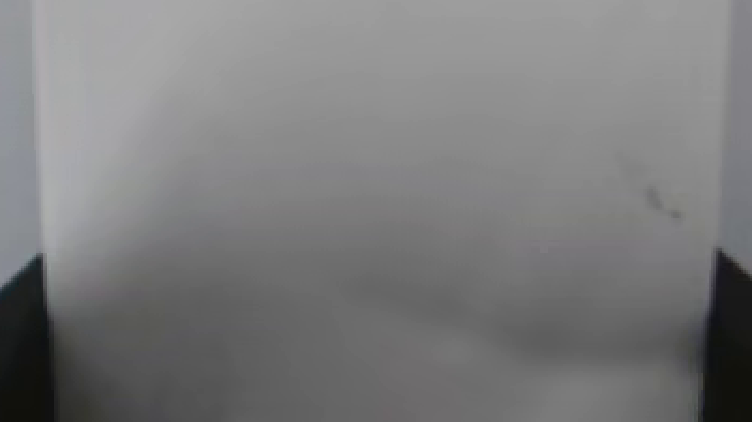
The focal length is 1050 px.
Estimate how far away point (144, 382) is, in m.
0.097
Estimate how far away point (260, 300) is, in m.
0.095
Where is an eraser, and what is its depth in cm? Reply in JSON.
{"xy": [380, 204], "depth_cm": 9.3}
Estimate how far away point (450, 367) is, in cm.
9.6
